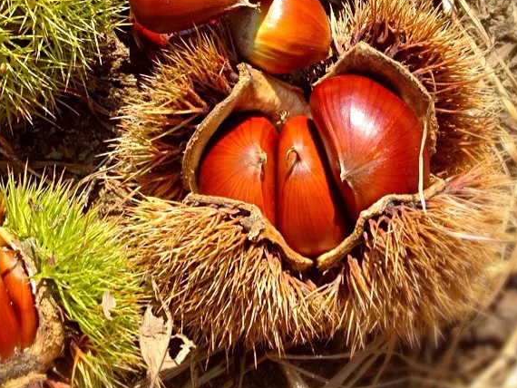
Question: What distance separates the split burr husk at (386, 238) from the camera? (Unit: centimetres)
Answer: ~21.5 centimetres

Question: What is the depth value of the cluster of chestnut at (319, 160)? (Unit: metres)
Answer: ~0.223 metres

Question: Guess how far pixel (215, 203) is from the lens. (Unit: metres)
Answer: ~0.223 metres

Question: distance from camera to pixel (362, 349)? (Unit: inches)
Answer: ~9.8 inches

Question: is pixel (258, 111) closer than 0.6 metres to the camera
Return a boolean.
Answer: true

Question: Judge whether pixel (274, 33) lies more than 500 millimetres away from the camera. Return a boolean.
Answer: false

